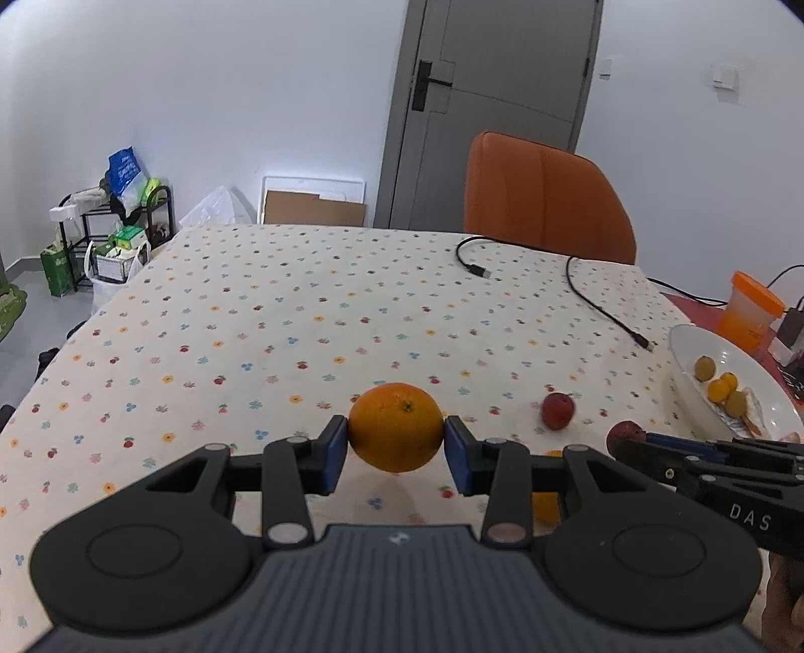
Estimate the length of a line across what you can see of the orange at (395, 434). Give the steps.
Real size ≈ 3.5 cm
Opposite edges: (395, 383), (395, 472)
Apparent size = 472 − 383 = 89 px
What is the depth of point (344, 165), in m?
1.524
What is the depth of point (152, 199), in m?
1.330
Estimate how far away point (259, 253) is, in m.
0.378
